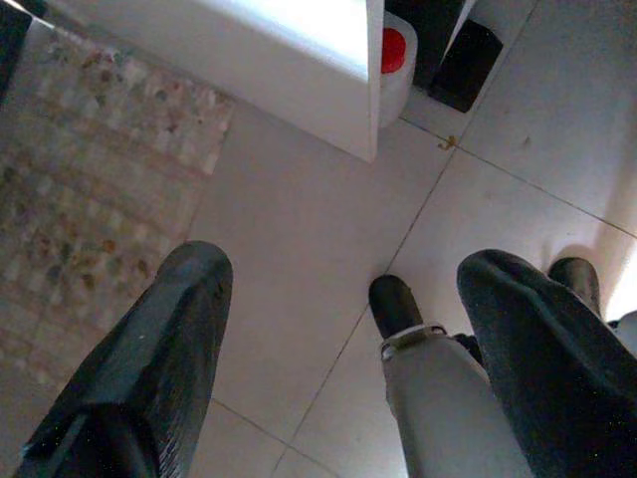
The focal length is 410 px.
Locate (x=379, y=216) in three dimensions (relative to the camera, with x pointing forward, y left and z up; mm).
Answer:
(649, -93, 34)

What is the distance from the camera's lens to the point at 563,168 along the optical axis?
1.999 feet

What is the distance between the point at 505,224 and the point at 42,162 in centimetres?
80.7

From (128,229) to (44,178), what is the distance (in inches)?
7.52

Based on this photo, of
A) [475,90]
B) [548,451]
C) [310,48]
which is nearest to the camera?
[548,451]

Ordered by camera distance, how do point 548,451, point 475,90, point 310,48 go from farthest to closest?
point 475,90 → point 310,48 → point 548,451

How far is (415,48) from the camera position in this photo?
1.424ft

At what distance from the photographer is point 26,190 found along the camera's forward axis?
0.737 m

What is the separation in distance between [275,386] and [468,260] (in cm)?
63.8

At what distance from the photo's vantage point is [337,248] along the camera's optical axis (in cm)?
65.9

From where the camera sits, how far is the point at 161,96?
691 mm

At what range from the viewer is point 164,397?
0.060 m

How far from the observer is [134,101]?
699mm

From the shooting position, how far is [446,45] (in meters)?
0.471

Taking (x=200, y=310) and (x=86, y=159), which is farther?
(x=86, y=159)

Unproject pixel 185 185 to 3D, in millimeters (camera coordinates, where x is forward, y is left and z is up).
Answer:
(692, 233, 90)

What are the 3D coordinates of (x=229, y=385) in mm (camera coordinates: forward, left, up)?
(692, 158, -253)

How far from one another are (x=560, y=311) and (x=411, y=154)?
595mm

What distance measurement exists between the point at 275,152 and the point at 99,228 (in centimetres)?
34.6

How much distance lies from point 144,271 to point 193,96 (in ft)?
1.030

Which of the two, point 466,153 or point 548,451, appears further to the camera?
point 466,153

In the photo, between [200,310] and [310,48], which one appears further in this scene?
[310,48]

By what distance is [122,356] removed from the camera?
60mm
